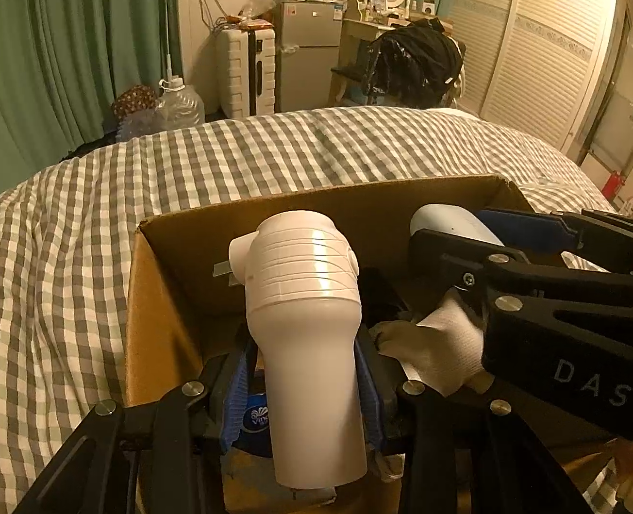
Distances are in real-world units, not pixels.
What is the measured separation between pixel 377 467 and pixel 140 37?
221.5cm

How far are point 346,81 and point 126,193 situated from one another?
1.404m

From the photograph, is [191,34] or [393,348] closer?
[393,348]

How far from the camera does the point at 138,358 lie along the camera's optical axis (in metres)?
0.091

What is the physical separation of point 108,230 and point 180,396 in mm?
204

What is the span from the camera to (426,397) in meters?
0.072

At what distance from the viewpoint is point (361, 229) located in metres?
0.164

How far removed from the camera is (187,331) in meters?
0.160

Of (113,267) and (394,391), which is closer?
(394,391)

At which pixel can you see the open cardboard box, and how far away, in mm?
(154, 313), 117 mm

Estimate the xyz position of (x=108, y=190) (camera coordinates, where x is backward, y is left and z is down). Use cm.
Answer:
(-23.2, 20.0, -6.5)

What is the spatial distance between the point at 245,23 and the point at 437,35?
1006 mm

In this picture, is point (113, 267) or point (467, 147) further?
point (467, 147)

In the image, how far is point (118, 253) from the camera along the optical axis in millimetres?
201

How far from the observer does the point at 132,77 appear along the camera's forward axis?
145.7cm

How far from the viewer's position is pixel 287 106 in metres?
1.696

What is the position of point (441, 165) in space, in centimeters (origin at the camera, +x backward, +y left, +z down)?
(-32.0, -14.8, -10.7)

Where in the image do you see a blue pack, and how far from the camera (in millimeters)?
(256, 420), 144 millimeters

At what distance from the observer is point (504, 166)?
15.62 inches
